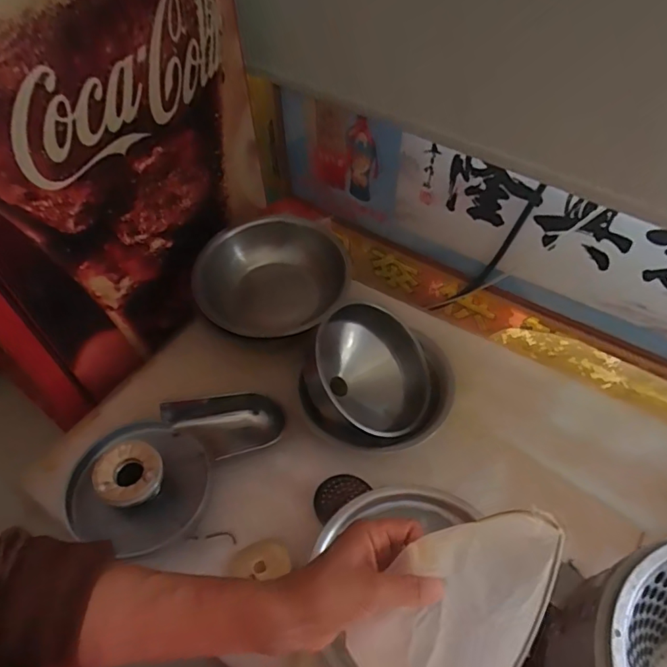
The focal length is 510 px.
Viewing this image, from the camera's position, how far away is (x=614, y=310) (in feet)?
3.082

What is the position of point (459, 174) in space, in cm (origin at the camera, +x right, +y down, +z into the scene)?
(22.8, -28.5, 95.7)

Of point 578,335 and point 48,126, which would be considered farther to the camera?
point 578,335

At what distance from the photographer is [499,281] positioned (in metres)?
1.042

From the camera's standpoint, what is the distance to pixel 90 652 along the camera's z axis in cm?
31.4

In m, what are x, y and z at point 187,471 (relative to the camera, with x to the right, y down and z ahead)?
(-0.249, 0.237, 0.844)

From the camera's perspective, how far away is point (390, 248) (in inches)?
46.57

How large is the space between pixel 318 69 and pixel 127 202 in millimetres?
518

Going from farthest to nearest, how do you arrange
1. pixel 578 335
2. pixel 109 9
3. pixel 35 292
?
pixel 578 335 > pixel 35 292 > pixel 109 9

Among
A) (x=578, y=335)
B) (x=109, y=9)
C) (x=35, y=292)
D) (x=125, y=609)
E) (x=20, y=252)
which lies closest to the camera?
(x=125, y=609)

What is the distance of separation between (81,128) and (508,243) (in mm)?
744

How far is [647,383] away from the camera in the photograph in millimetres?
1002

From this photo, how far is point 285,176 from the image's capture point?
4.294 ft

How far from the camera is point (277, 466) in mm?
982

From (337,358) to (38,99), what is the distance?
0.613m

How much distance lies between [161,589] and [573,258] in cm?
86.3

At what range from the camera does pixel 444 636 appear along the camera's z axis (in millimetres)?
331

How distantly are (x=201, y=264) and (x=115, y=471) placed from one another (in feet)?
1.411

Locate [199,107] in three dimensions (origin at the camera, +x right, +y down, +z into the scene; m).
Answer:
(-0.242, -0.401, 0.952)

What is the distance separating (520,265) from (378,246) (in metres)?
0.339

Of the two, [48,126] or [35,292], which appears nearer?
[48,126]

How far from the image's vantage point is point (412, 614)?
34.6 cm

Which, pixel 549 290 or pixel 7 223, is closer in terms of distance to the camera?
pixel 7 223
